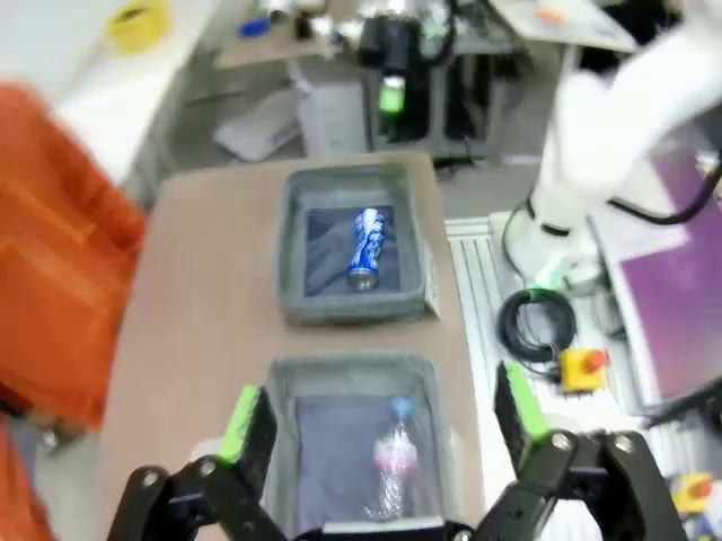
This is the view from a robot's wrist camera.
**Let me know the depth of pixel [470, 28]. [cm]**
I'd say 142.9 cm.

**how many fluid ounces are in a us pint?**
there are 16 fluid ounces in a us pint.

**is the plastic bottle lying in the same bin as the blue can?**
no, the bottle and the can are in separate bins.

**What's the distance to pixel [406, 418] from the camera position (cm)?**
About 54.7 cm.

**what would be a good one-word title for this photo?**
robotics

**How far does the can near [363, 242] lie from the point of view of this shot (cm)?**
Its depth is about 66.4 cm.

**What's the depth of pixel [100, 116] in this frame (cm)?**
Its depth is about 105.8 cm.

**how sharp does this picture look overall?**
rather soft and blurry

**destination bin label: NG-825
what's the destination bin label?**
it's NG-825

